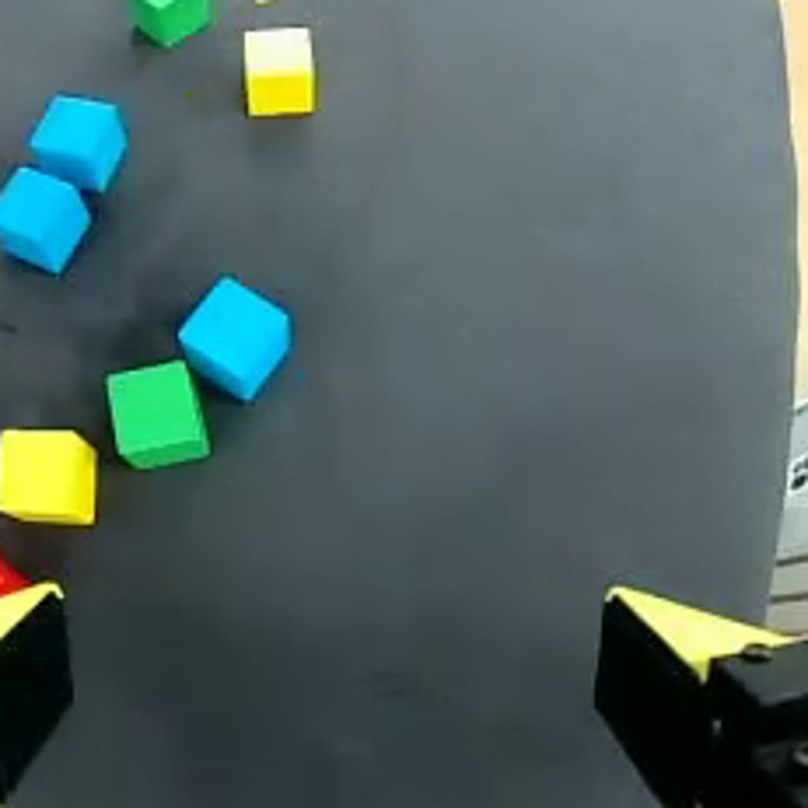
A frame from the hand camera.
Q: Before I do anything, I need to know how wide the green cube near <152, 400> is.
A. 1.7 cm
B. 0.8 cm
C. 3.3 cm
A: C.
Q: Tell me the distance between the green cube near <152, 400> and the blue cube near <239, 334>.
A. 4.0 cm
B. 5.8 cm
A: A.
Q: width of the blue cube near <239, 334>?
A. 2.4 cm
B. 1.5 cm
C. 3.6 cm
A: C.
